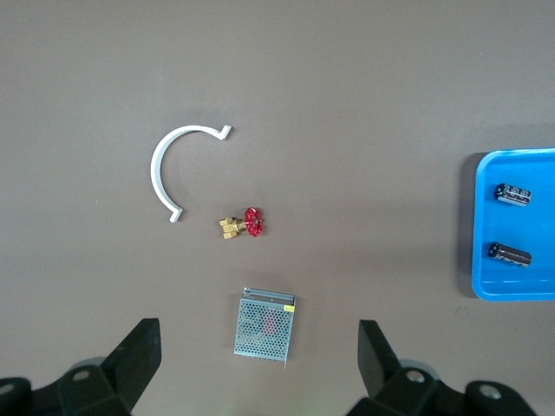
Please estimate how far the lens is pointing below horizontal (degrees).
82°
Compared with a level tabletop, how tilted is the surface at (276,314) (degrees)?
2°
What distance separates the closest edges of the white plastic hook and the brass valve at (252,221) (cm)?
6.7 cm
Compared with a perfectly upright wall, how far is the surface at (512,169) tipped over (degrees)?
86°
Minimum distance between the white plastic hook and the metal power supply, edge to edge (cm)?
17.7 cm
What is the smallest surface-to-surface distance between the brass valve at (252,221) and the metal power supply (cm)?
10.4 cm
